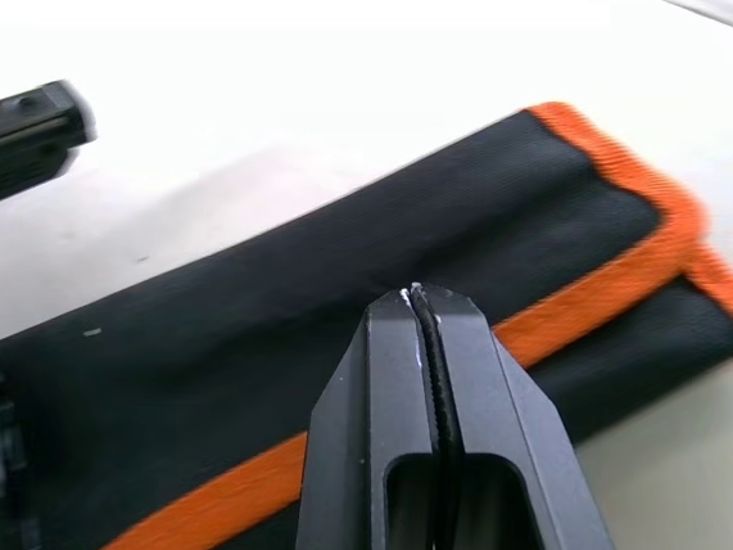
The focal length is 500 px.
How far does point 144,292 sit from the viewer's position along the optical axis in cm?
11.3

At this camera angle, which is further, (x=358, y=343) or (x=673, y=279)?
(x=673, y=279)

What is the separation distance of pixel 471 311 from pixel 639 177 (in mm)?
77

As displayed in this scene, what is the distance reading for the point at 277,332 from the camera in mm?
103

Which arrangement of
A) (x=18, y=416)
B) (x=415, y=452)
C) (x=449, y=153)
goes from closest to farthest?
(x=415, y=452) → (x=18, y=416) → (x=449, y=153)

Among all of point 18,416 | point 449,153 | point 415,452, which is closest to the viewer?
point 415,452

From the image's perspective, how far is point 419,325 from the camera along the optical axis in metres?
0.073

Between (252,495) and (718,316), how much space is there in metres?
0.097

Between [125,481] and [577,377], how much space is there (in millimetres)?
84

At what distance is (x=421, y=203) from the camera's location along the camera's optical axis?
11.4 cm

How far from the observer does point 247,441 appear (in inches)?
3.57

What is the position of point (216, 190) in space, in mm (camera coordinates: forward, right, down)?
(151, -45, -26)

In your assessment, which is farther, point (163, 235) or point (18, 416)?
point (163, 235)

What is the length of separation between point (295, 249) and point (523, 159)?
6.4cm

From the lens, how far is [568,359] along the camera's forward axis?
0.094 meters

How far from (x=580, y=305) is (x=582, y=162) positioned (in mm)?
42

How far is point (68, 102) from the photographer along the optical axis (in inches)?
4.67

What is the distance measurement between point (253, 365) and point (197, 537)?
31 mm

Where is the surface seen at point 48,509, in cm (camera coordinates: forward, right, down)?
(8.8, -5.6, 4.1)

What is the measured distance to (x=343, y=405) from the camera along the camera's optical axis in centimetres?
6.2

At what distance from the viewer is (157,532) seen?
0.083 metres

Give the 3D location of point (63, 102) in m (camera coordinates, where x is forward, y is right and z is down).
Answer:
(0.118, -0.073, -0.041)
